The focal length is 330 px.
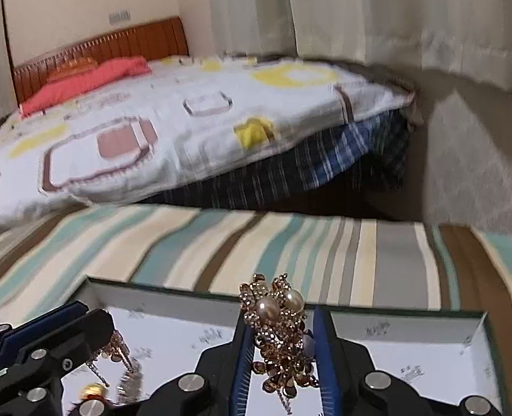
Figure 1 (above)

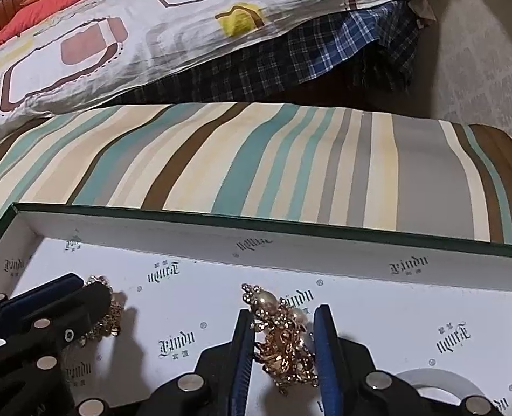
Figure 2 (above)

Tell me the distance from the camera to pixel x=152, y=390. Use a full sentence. Relative to the camera, pixel x=152, y=390 sits at a depth of 12.9 centimeters.
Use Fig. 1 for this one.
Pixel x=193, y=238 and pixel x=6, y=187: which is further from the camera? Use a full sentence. Comparing how far pixel x=193, y=238 and pixel x=6, y=187 are from the camera, the farther is pixel x=6, y=187.
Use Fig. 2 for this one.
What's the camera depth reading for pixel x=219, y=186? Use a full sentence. The distance from the camera to pixel x=219, y=186 is 20.3 centimeters.
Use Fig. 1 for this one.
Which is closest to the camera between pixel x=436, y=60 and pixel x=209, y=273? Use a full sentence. Of pixel x=436, y=60 and pixel x=209, y=273, nearest the camera position is pixel x=209, y=273.
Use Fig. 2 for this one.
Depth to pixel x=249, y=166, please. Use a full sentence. The distance from the camera to pixel x=249, y=166 is 21.1 centimeters.
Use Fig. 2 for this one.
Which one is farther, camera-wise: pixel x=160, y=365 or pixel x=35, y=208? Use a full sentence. As for pixel x=160, y=365 and pixel x=35, y=208, the farther away is pixel x=35, y=208.
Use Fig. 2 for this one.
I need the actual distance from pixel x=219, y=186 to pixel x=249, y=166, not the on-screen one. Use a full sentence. As the crow flies, pixel x=219, y=186 to pixel x=249, y=166 is 2.4 centimeters.
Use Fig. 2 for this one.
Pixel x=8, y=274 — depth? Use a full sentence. The photo places pixel x=8, y=274 at a depth of 18.4 centimeters.
